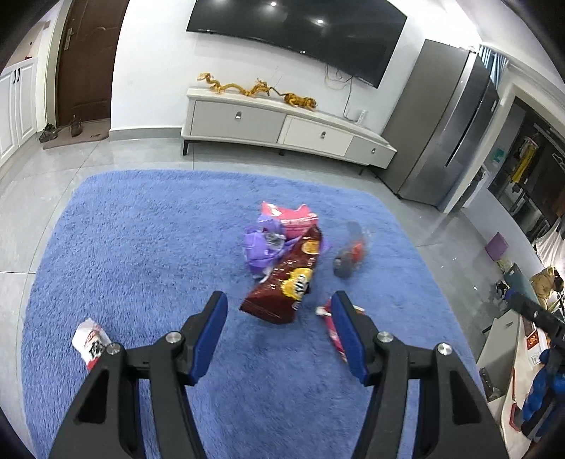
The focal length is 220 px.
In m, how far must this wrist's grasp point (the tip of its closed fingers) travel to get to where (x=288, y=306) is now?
0.040

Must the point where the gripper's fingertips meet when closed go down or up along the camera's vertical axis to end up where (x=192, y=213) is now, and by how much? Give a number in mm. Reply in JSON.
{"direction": "up", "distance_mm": 65}

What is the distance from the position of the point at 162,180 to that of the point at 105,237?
0.407 ft

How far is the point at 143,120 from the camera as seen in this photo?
3.726ft

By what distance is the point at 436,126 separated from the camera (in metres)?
1.287

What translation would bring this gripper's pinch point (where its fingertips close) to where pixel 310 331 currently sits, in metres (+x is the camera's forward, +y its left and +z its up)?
(0.063, -0.030, -0.055)

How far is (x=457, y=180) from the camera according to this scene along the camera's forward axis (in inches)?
72.71

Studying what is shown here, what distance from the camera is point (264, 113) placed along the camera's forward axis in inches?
46.28

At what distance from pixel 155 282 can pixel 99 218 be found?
0.126 m

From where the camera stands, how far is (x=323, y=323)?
20.4 centimetres

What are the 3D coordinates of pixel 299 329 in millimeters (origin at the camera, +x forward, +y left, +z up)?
(192, -19, -87)

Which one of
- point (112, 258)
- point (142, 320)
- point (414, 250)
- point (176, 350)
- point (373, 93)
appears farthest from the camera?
point (373, 93)

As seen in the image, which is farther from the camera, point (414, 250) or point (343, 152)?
point (343, 152)

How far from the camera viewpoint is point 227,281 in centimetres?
20.5

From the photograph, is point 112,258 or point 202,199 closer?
point 112,258

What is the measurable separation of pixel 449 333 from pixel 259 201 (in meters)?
0.363

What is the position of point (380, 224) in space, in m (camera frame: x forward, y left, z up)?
(0.368, -0.185, 0.025)

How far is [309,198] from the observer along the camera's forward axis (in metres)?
0.350

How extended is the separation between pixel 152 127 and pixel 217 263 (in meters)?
1.523

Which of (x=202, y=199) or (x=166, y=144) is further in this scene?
(x=166, y=144)

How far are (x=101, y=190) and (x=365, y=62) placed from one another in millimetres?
1876

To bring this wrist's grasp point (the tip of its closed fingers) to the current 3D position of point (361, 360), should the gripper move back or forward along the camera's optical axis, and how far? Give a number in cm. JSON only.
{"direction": "back", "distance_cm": 6.1}

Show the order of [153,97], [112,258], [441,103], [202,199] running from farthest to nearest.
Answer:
[441,103] > [153,97] > [202,199] > [112,258]

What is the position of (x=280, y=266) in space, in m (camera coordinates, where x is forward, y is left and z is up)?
(0.185, 0.000, -0.025)

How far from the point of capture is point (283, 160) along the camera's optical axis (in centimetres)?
152.9

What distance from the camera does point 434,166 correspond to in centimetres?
156.3

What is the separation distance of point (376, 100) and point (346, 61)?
55.5cm
